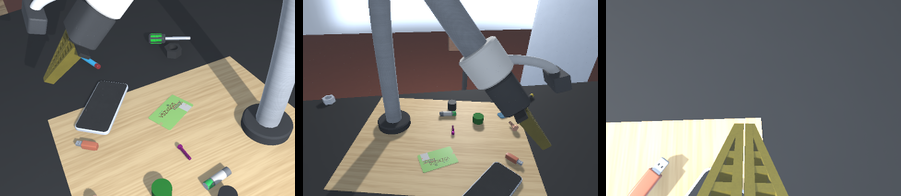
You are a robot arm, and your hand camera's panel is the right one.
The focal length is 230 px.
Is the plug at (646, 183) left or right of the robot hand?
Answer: Left.
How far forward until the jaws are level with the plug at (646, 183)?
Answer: 2.0 in.
